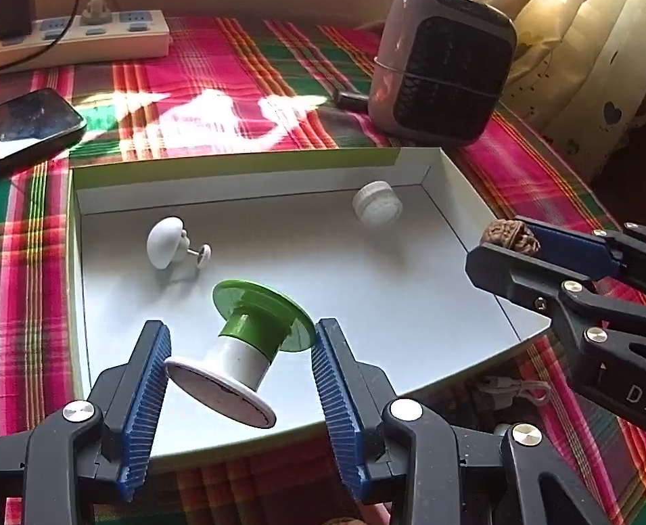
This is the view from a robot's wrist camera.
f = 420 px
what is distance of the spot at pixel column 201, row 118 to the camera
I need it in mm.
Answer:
283 millimetres.
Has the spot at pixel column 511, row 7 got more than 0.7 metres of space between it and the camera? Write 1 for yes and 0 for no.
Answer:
0
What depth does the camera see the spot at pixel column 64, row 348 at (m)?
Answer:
0.157 metres.
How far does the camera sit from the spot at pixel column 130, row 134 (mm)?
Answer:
253 millimetres.
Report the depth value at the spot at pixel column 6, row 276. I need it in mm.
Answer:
165 millimetres.
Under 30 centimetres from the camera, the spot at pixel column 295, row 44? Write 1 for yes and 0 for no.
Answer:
0
